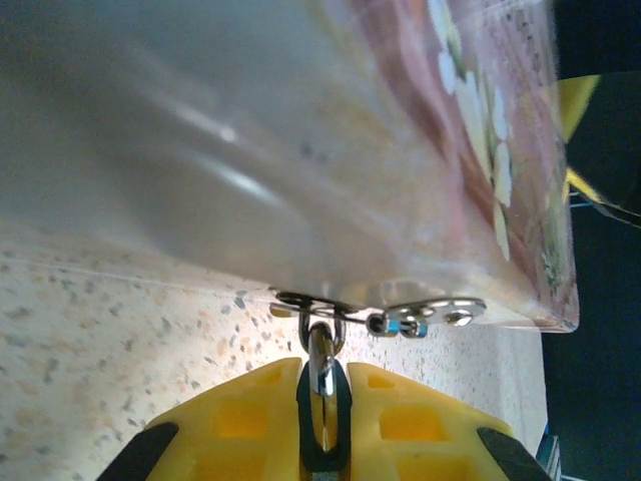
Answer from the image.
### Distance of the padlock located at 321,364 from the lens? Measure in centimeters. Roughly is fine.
About 7 centimeters.

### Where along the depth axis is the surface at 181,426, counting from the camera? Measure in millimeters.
About 63 millimeters.

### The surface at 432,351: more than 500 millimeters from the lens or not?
No.

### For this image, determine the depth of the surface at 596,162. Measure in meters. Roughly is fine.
About 0.17 meters.

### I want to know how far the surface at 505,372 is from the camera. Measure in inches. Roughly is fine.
About 16 inches.

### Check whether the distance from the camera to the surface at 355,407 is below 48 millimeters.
No.

